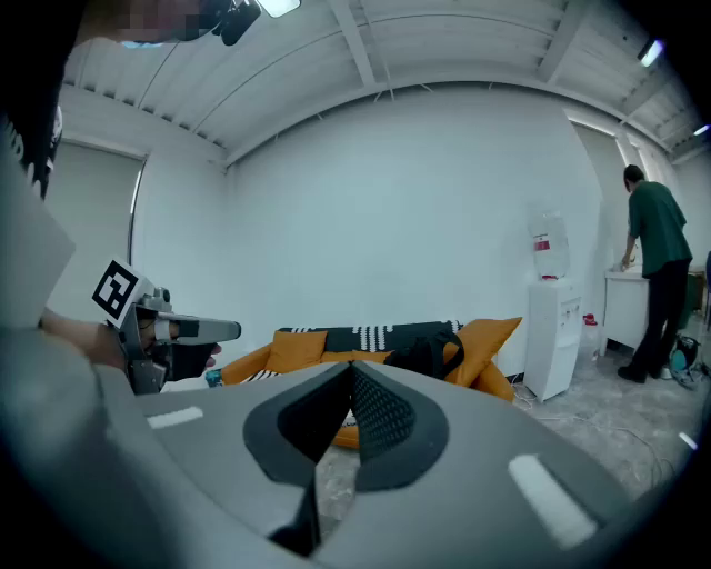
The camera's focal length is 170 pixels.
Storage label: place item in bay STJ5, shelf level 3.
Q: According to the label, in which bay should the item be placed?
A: Bay STJ5
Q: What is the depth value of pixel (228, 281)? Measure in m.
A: 1.95
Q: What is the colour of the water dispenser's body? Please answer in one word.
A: White
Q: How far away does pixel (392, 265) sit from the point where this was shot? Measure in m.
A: 1.40
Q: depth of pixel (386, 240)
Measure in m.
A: 1.42
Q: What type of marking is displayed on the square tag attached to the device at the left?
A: A black-and-white fiducial marker
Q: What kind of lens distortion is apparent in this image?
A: Wide-angle fisheye distortion
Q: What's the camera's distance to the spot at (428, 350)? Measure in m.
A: 0.85
